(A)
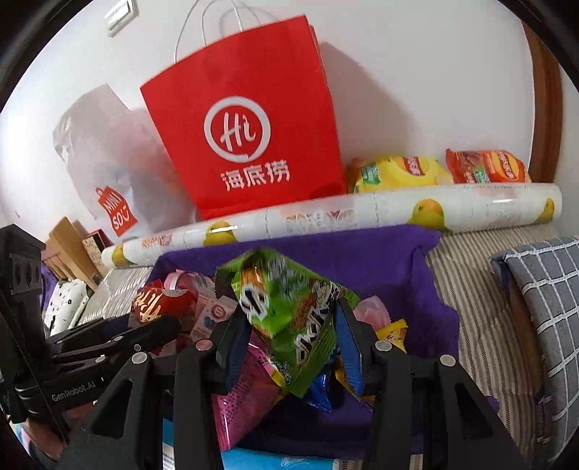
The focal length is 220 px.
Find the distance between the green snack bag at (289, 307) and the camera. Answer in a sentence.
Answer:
From the viewpoint of this photo, the green snack bag at (289, 307) is 10.5 centimeters away.
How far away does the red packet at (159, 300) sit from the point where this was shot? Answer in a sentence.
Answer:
The camera's distance to the red packet at (159, 300) comes out to 14.2 centimeters.
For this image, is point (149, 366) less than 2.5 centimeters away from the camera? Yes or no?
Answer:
no
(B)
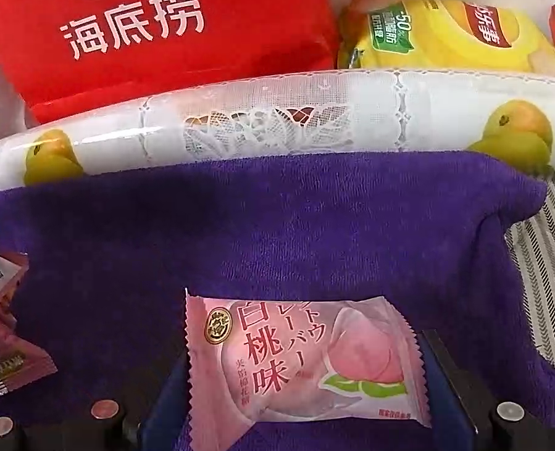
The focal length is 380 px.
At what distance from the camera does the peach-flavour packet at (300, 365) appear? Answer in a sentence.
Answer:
From the lens, the peach-flavour packet at (300, 365) is about 9.5 centimeters away.
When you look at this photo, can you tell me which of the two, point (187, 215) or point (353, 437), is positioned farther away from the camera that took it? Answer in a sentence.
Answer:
In this photo, of point (187, 215) and point (353, 437), the more distant one is point (187, 215).
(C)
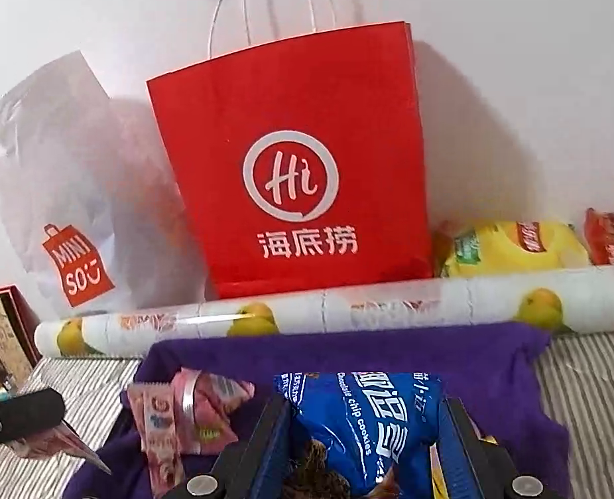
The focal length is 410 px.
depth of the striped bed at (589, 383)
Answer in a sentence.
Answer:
From the viewpoint of this photo, the striped bed at (589, 383) is 26.1 centimeters away.
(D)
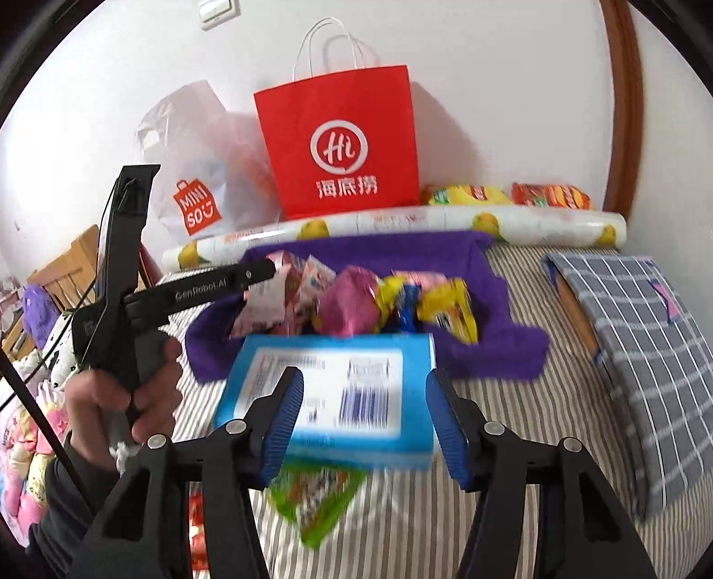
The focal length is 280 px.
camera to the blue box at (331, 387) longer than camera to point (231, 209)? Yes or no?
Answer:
no
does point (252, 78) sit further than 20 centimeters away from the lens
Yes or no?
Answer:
yes
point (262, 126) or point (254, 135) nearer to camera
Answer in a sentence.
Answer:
Checking point (262, 126) against point (254, 135), the one with less depth is point (262, 126).
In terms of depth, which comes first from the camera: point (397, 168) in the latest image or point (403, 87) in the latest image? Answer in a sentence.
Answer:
Of point (397, 168) in the latest image and point (403, 87) in the latest image, nearest the camera position is point (403, 87) in the latest image.
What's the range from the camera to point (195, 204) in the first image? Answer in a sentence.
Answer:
Point (195, 204) in the first image lies at roughly 32.1 centimeters from the camera.
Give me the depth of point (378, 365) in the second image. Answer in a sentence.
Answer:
Measured from the camera, point (378, 365) in the second image is 9.2 centimeters away.
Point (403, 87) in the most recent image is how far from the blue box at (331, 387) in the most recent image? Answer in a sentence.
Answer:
Between the blue box at (331, 387) in the most recent image and point (403, 87) in the most recent image, the distance is 37.5 centimeters.
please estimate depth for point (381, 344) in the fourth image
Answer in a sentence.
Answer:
The camera is separated from point (381, 344) in the fourth image by 19.8 centimeters.
